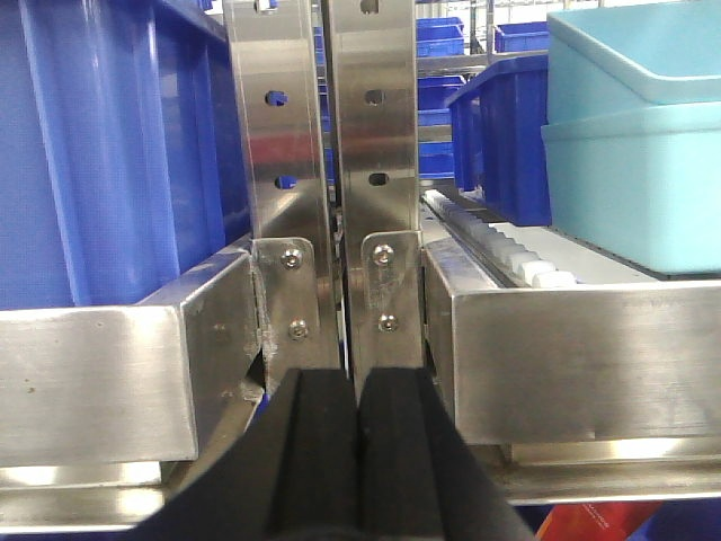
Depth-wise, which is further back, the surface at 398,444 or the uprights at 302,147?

the uprights at 302,147

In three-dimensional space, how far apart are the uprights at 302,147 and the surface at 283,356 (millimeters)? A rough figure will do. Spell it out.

one hundred thirty-four millimetres

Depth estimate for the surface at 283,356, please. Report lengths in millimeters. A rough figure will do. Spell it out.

three hundred fifty-seven millimetres

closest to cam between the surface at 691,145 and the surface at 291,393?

the surface at 291,393

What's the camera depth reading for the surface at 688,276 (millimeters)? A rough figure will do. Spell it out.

three hundred thirty-two millimetres

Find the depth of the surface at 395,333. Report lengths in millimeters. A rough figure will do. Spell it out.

three hundred fifty-four millimetres

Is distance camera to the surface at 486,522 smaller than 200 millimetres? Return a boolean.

true

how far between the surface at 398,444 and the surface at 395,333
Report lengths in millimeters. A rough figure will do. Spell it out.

two hundred seventy-one millimetres

